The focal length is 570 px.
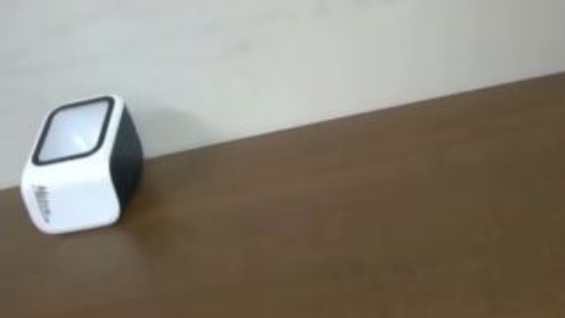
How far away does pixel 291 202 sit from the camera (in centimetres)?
48.9

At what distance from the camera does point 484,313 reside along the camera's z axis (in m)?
0.322

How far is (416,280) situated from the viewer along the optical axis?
362 millimetres

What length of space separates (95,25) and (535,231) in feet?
1.514

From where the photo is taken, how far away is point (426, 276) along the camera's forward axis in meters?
0.363

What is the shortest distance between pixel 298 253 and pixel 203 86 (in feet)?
0.869

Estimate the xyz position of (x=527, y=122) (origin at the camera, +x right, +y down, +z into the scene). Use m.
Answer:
(0.223, -0.033, 0.511)

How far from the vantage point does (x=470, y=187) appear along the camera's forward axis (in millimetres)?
441

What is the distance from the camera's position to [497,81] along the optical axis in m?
0.599

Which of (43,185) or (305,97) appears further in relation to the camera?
(305,97)

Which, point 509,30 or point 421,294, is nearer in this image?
point 421,294

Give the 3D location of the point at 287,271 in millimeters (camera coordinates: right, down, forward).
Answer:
(4, 81, 407)

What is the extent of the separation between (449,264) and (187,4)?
1.213 ft

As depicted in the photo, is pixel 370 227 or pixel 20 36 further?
pixel 20 36

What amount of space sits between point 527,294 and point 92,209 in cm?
38.0

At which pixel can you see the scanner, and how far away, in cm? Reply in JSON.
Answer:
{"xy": [78, 164], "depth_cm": 52.4}

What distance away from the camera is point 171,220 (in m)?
0.518

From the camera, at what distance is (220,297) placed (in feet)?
1.310
